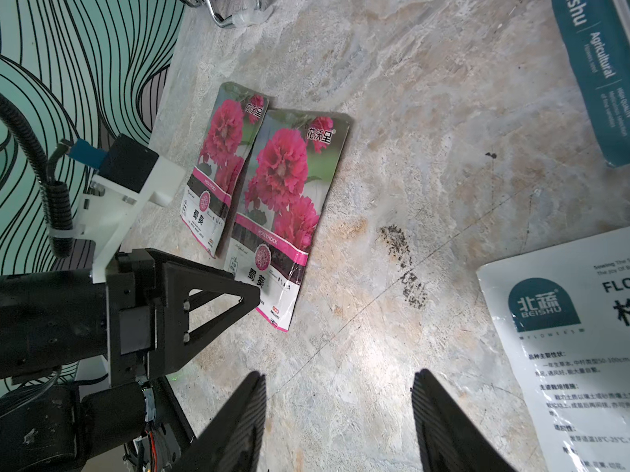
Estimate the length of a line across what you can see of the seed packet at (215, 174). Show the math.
Physical size: about 17.3 cm
Edge pixels: (194, 236), (246, 88)
Size in the image = sqrt((246 - 194)^2 + (236 - 88)^2) = 157 px
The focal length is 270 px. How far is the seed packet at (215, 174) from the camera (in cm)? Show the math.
Distance = focal length * physical size / size in the image = 270 * 17.3 / 157 = 29.8 cm
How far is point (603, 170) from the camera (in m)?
0.128
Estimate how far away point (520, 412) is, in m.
0.135
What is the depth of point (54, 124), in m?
0.401
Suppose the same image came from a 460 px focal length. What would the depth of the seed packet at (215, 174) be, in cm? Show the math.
Distance = focal length * physical size / size in the image = 460 * 17.3 / 157 = 50.7 cm
